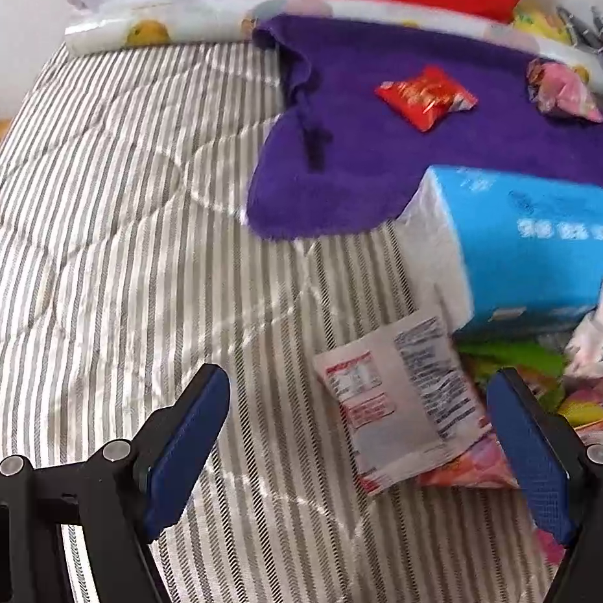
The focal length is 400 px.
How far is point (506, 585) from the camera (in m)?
0.150
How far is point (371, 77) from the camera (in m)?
0.322
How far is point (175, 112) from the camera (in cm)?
26.4
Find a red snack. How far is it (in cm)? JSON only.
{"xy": [425, 98], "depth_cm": 29.3}
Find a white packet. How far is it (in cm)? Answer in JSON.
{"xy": [404, 402], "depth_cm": 16.9}
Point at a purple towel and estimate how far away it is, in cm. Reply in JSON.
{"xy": [352, 160], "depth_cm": 26.6}
